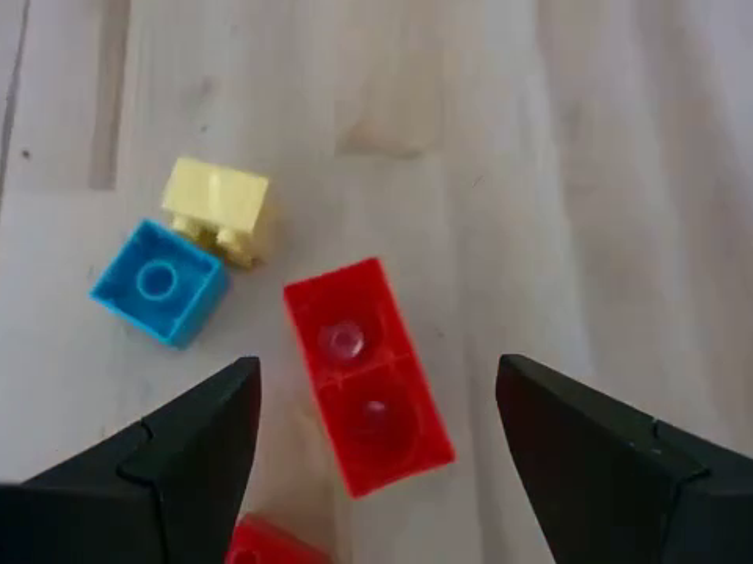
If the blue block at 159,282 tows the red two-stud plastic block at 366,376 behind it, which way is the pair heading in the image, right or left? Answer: left
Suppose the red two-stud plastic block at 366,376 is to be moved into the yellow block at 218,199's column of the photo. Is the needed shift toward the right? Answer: no
